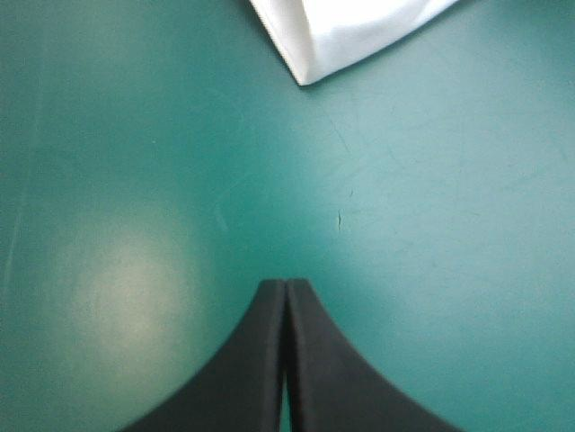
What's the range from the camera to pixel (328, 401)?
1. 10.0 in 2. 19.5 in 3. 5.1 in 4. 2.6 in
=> 4. 2.6 in
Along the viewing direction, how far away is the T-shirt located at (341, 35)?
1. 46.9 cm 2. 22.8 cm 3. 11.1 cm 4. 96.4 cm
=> 2. 22.8 cm
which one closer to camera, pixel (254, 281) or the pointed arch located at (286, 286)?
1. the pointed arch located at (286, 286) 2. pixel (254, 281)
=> 1. the pointed arch located at (286, 286)
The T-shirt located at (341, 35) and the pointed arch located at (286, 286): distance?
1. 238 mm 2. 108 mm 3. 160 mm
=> 3. 160 mm
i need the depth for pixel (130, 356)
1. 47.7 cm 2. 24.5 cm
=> 2. 24.5 cm
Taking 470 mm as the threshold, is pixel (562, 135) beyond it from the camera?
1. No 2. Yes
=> 1. No
